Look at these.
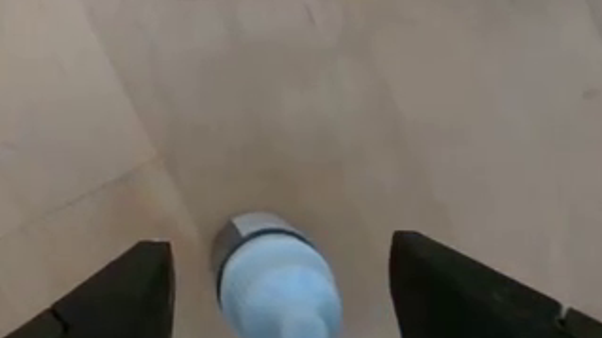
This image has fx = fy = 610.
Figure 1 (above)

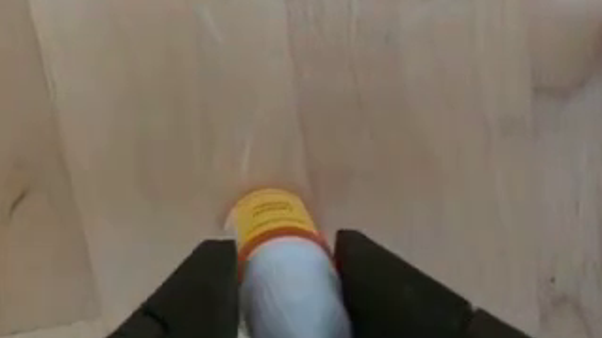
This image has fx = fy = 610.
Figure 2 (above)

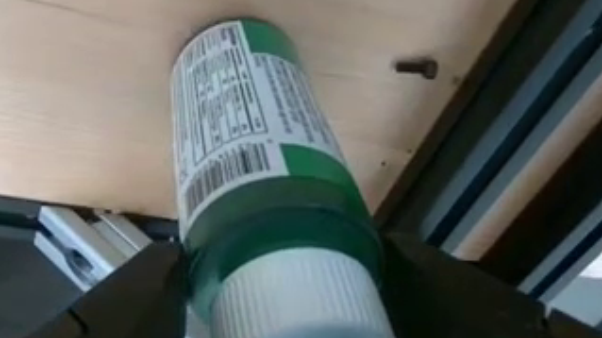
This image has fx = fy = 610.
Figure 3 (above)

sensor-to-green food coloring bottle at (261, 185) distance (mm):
101
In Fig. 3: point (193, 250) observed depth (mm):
98
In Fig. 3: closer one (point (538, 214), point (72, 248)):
point (72, 248)
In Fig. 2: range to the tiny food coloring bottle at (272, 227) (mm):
102
